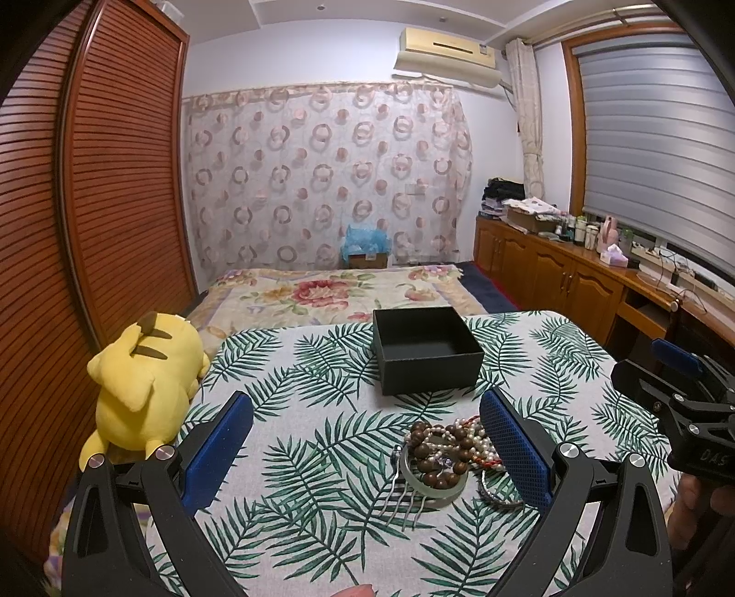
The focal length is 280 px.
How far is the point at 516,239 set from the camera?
1.754 meters

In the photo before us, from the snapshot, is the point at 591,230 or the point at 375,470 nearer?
the point at 375,470

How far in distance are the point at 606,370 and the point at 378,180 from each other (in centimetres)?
206.1

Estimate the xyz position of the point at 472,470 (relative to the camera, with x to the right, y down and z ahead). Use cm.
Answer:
(10.6, 16.0, 24.0)

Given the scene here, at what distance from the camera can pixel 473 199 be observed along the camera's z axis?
2.184 meters

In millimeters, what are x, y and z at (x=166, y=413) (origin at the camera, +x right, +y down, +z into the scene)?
(-430, 215, 466)

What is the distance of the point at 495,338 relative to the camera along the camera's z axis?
456 mm

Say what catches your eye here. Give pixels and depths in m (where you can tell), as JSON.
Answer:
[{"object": "floral cover", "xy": [331, 294], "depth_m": 1.314}, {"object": "open black box", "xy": [425, 349], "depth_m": 0.430}, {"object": "pale green bangle", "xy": [434, 492]}, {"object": "metal hair comb", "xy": [407, 503], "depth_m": 0.214}, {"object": "yellow plush toy", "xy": [143, 391], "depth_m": 0.408}, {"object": "brown wooden bead bracelet", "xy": [437, 457]}]

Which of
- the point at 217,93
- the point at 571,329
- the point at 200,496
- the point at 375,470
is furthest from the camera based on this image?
the point at 217,93

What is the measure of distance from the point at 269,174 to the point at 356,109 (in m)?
0.839

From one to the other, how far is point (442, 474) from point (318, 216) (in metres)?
2.122

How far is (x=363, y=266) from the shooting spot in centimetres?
205.8

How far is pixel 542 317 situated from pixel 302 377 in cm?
48.2

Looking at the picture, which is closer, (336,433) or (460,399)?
(336,433)

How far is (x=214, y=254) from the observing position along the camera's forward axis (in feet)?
6.767

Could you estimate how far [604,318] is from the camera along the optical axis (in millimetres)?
1058

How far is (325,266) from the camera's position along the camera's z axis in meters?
2.268

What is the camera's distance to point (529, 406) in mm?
309
